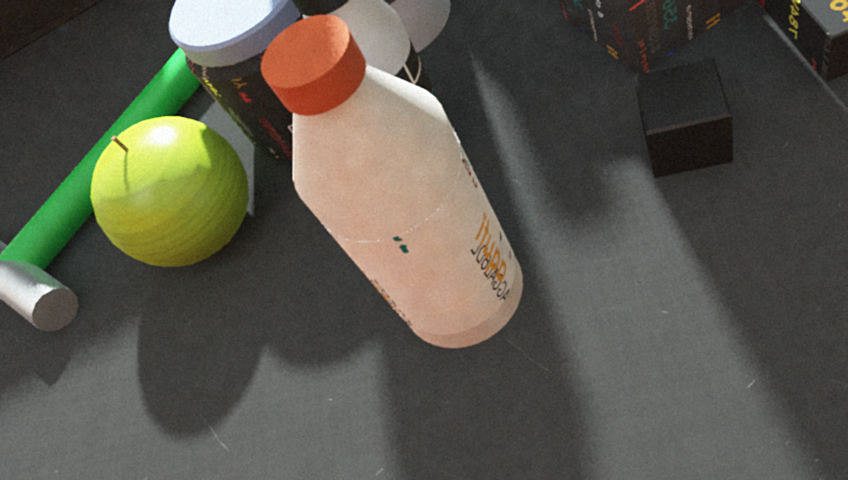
1. How far into the scene is the bottle at (393, 186), counting from the camera?
Around 245 millimeters.
2. How far away does the block at (685, 118) sit from the point where this was shot?
Around 317 millimeters.
3. Depth difference? pixel (190, 28) vs. pixel (742, 442).
Around 102 millimeters.
4. Okay, pixel (325, 23) versus pixel (118, 436): which one's closer to the camera?
Pixel (325, 23).
